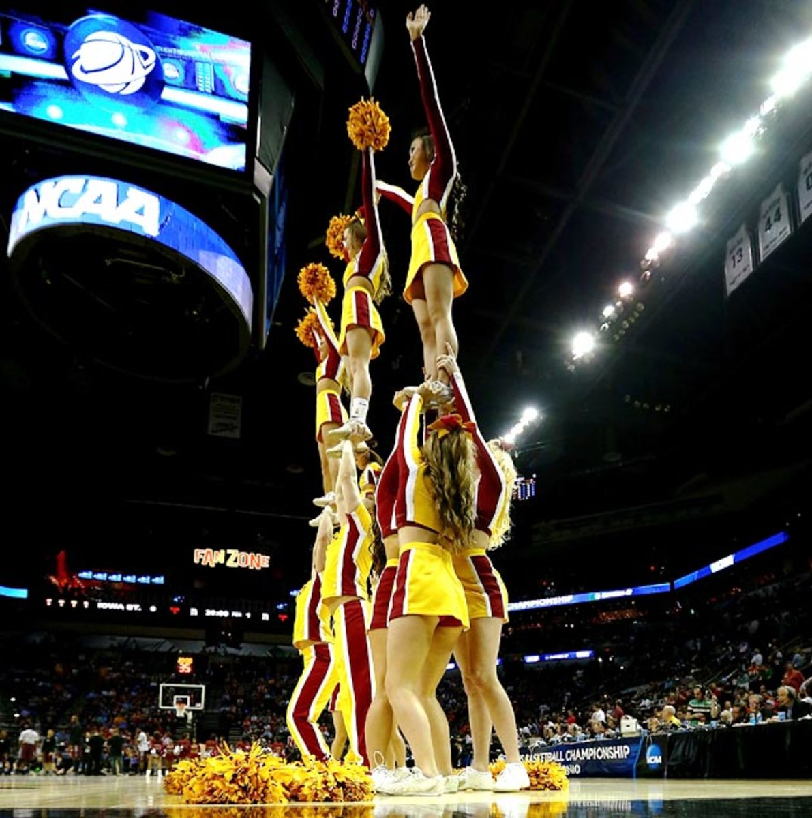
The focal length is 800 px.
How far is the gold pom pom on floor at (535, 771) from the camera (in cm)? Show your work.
Edge pixels: (491, 773), (567, 773)
True size ≈ 36.2 cm
Size in pixels = 567 - 491 = 76 px
Depth = focal length × true size / size in pixels = 800 × 36.2 / 76 = 381.1 cm
